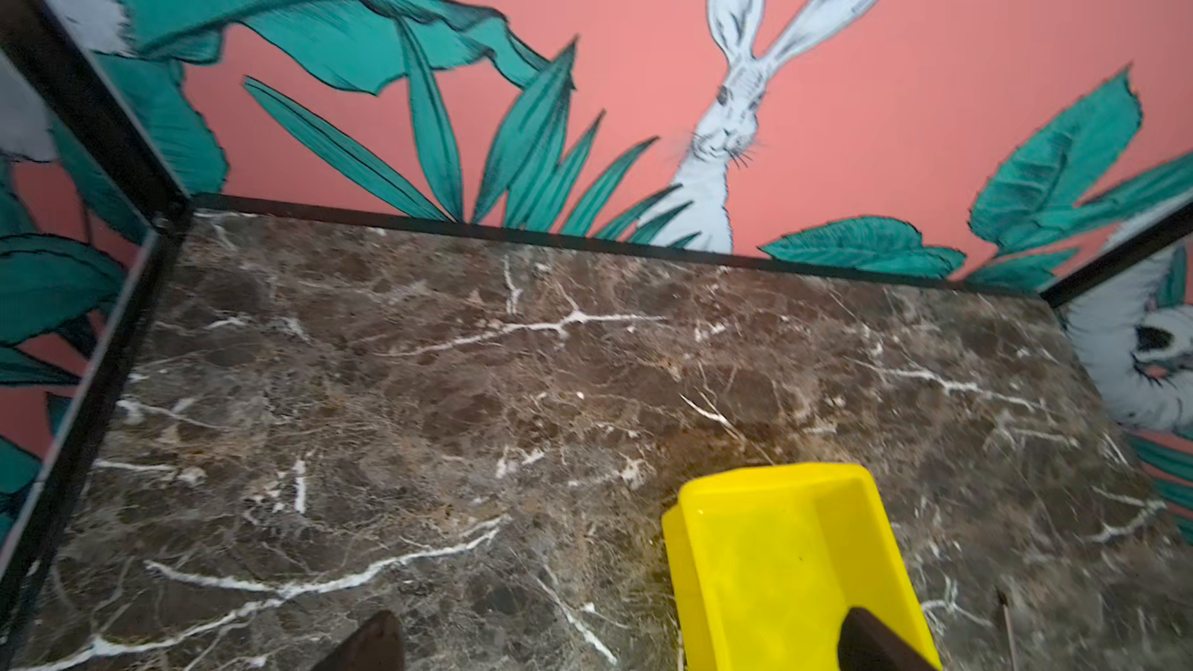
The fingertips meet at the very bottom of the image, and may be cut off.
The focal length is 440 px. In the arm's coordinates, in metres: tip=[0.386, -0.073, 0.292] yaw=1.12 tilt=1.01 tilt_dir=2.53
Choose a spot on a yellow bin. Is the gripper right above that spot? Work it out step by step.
Yellow bin: pixel (781, 548)
Where the gripper would land: (522, 649)
Offset right in the image ~ 0.224 m
Offset up in the image ~ 0.074 m
Image right, in the arm's axes = (cos(yaw), sin(yaw)) = (cos(1.12), sin(1.12)) = (0.436, 0.900)
Image up, in the arm's axes = (-sin(yaw), cos(yaw)) = (-0.900, 0.436)
Move = offset right * image right + offset up * image up = 0.224 * (0.436, 0.900) + 0.074 * (-0.900, 0.436) = (0.031, 0.234) m
Goal = tip + move = (0.386, -0.073) + (0.031, 0.234) = (0.417, 0.161) m
Length of the move = sqrt(0.031**2 + 0.234**2) = 0.236 m
Lined up (within 0.02 m)? 0.236 >= 0.02, so no
